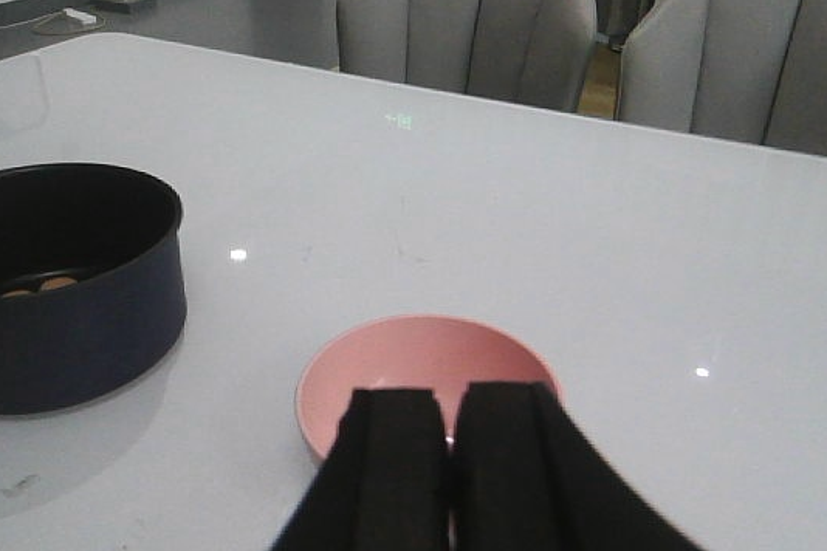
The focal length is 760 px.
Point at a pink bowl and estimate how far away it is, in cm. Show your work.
Pixel: (420, 364)
Opposite edges: (296, 397), (539, 358)
Size in the image = √((539 − 296)² + (397 − 358)²) = 246 px
True size ≈ 13.1 cm
Distance from the camera = focal length × true size ÷ size in the image = 760 × 13.1 ÷ 246 = 40.5 cm
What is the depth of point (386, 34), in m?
1.371
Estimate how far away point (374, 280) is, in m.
0.578
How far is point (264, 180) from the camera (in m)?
0.722
